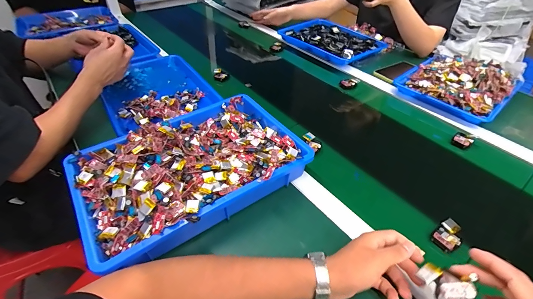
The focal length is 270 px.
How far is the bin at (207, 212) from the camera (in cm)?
49.5
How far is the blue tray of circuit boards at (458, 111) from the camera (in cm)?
77.3
